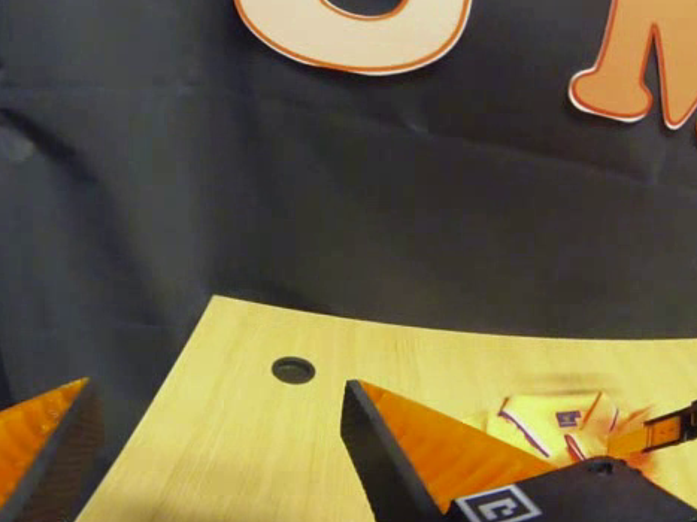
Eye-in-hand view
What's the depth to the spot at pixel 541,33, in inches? Close to 18.5in.
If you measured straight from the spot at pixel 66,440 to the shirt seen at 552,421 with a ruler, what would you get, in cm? approx 58.4cm
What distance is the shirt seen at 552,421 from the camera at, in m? Somewhere near 0.543m.
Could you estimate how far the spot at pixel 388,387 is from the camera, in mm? Somewhere near 587mm.
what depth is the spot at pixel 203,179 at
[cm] The depth is 59.0cm.
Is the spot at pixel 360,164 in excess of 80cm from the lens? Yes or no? no
